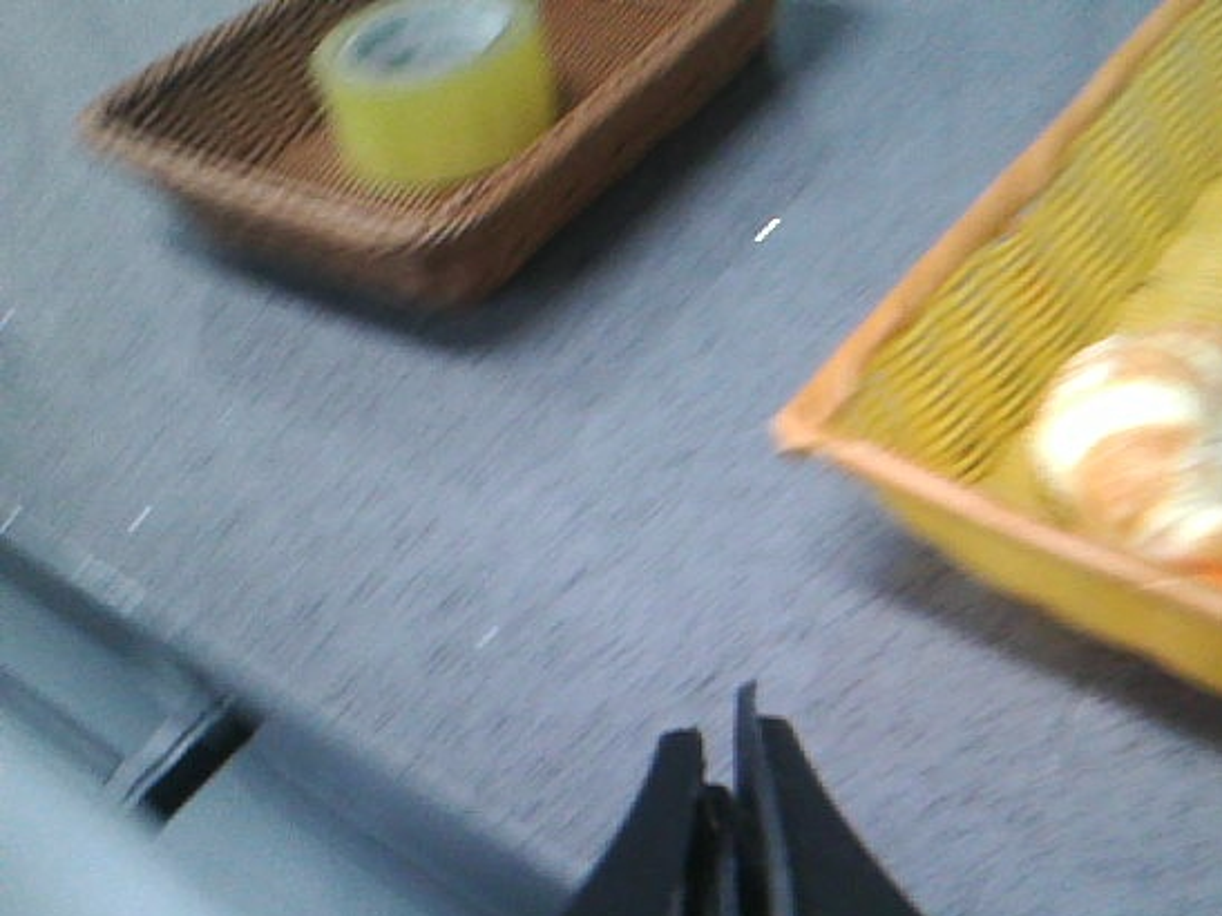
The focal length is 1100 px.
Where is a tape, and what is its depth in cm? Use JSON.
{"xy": [438, 88], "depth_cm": 50.7}
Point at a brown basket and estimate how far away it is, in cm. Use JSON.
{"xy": [220, 123], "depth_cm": 57.0}
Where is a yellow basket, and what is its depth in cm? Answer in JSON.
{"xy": [1218, 179], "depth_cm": 48.3}
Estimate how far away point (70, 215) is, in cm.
59.9
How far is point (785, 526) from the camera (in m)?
0.389
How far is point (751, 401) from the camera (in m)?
0.436
